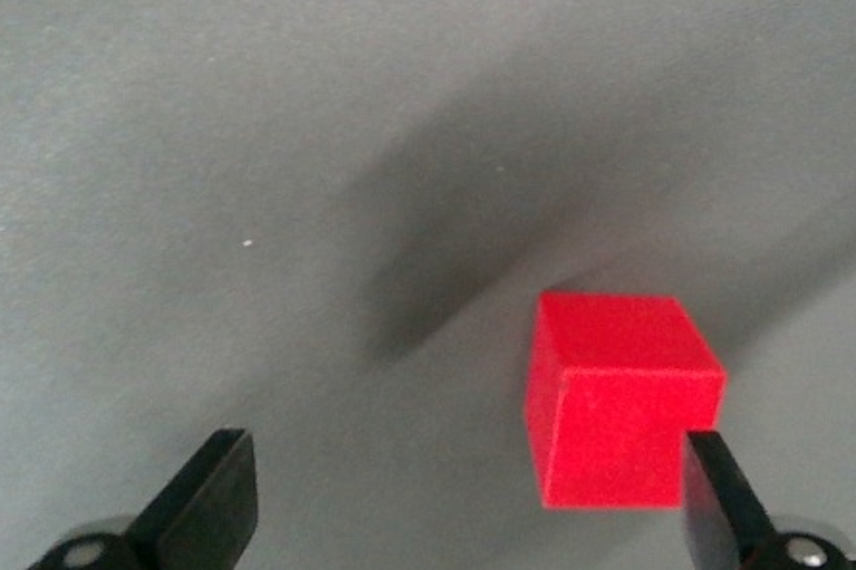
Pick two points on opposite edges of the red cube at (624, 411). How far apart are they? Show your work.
Physical size ~ 4.7 cm
Endpoints: (621, 508), (629, 297)
Apparent size = sqrt((629 - 621)**2 + (508 - 297)**2) = 211 px
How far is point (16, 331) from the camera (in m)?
0.17
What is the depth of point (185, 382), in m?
0.17
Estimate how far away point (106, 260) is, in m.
0.16
